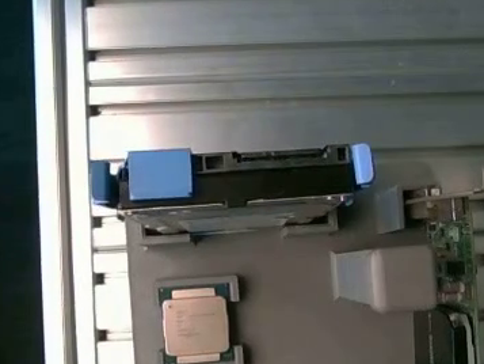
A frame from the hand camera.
Compared to the silver hard drive @ column 232, row 178, how much farther from the lens is the processor chip @ column 198, row 325? [cm] Reply in plain English.
The camera's distance to the processor chip @ column 198, row 325 is greater than its distance to the silver hard drive @ column 232, row 178 by 12.0 centimeters.

depth of the upright expansion card @ column 449, row 348
[cm] Reply in plain English.
The distance from the camera to the upright expansion card @ column 449, row 348 is 29.3 centimeters.

What is the distance between the camera and the spot at column 45, row 34? [cm] Reply in plain English.
In camera coordinates, the spot at column 45, row 34 has a depth of 40.0 centimeters.

Estimate how far from the lens the spot at column 278, row 114 is. [cm] Reply in plain English.
Looking through the camera, the spot at column 278, row 114 is about 39.6 centimeters away.

I'd like to know the distance between the spot at column 188, row 192 and the silver hard drive @ column 232, row 178. [cm] Reply in plain English.
The distance from the spot at column 188, row 192 to the silver hard drive @ column 232, row 178 is 2.0 centimeters.

How much farther away does the spot at column 175, row 337 sit than the spot at column 188, row 192? [cm] Reply in plain English.
How much farther the spot at column 175, row 337 is than the spot at column 188, row 192 from the camera: 12.5 centimeters.

What's the depth of the spot at column 109, row 284 in this frame? [cm] Reply in plain English.
The distance between the lens and the spot at column 109, row 284 is 37.6 centimeters.

